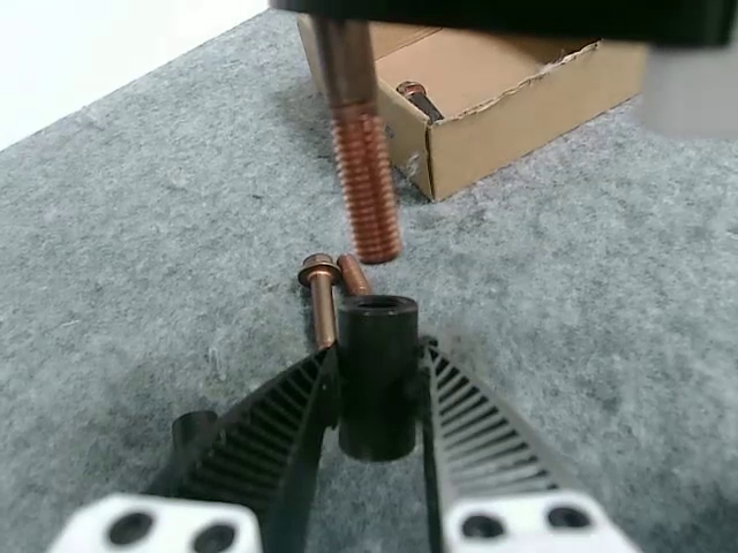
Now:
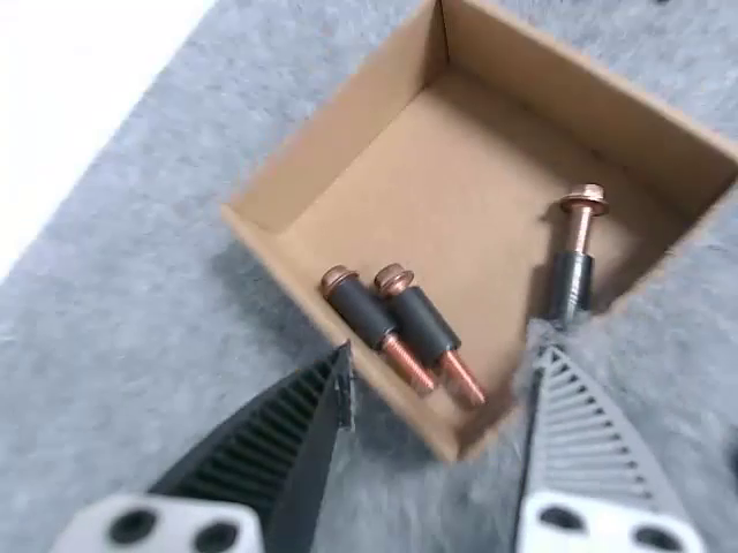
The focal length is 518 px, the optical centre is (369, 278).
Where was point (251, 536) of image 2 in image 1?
on the gripper
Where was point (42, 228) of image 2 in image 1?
[146, 72]
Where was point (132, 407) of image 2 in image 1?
[174, 167]
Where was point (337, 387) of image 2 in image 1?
on the gripper
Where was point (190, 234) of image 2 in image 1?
[260, 80]
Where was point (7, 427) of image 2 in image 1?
[63, 175]
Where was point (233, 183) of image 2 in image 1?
[304, 57]
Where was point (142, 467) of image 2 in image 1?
[167, 200]
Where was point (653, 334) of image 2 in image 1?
[599, 141]
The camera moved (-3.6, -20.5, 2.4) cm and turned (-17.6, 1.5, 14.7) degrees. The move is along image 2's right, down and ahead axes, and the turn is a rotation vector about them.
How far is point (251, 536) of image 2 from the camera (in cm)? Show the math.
In image 1: it moves with the camera, so can't triangulate
Depth ≈ 7.2 cm
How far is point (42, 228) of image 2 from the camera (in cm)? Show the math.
In image 1: (146, 72)
Lens distortion: small
Without the rotation = (146, 72) rotated by (17.6, -1.5, -14.7) degrees = (12, -63)
Shift in y = -63 − 228 = -291 px
Pixels from centre = -63 − 278 = -341 px
Depth = (focal length × move down − pixels from centre × move ahead) ÷ shift = (518 × (-20.5) − (-341) × 2.4) ÷ (-291) = (-10619 − (-818.4)) ÷ (-291) = -9800.6 ÷ (-291) = 33.7 cm
